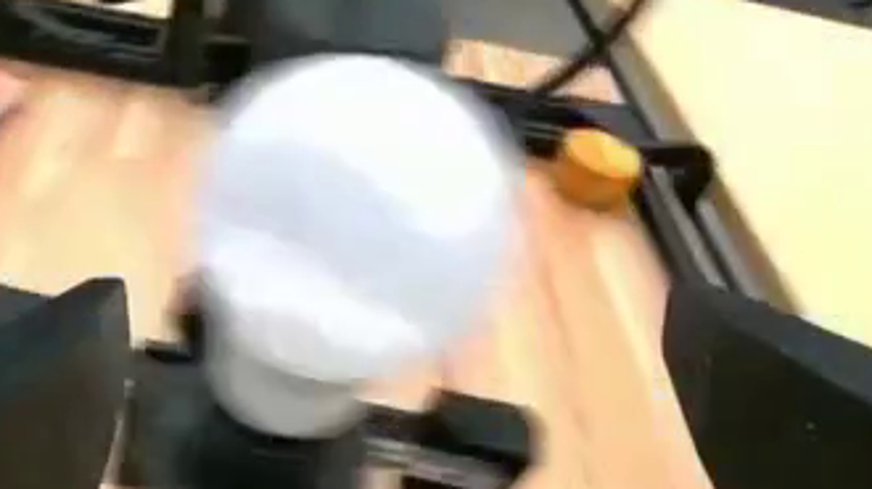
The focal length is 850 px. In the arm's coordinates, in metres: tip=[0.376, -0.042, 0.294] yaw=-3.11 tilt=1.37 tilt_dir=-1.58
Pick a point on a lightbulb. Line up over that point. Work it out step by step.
Lightbulb: pixel (355, 247)
Where the gripper would land: below the image
Offset right in the image ≈ -0.003 m
Offset up in the image ≈ 0.024 m
Image right, in the arm's axes = (cos(yaw), sin(yaw)) = (cos(-3.11), sin(-3.11)) = (-1.000, -0.032)
Image up, in the arm's axes = (-sin(yaw), cos(yaw)) = (0.032, -1.000)
Move = offset right × image right + offset up × image up = -0.003 × (-1.000, -0.032) + 0.024 × (0.032, -1.000) = (0.004, -0.024) m
Target = tip + move = (0.376, -0.042) + (0.004, -0.024) = (0.380, -0.066) m
Distance to move = √(0.004² + (-0.024)²) = 0.024 m
Lined up before moving (within 0.02 m)? 0.024 ≥ 0.02, so no
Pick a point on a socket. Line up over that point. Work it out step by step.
Socket: pixel (265, 477)
Where the gripper would land: below the image
Offset right in the image ≈ -0.005 m
Offset up in the image ≈ 0.035 m
Image right, in the arm's axes = (cos(yaw), sin(yaw)) = (cos(-3.11), sin(-3.11)) = (-1.000, -0.032)
Image up, in the arm's axes = (-sin(yaw), cos(yaw)) = (0.032, -1.000)
Move = offset right × image right + offset up × image up = -0.005 × (-1.000, -0.032) + 0.035 × (0.032, -1.000) = (0.006, -0.035) m
Target = tip + move = (0.376, -0.042) + (0.006, -0.035) = (0.382, -0.077) m
Distance to move = √(0.006² + (-0.035)²) = 0.036 m
Lined up before moving (within 0.02 m)? 0.036 ≥ 0.02, so no
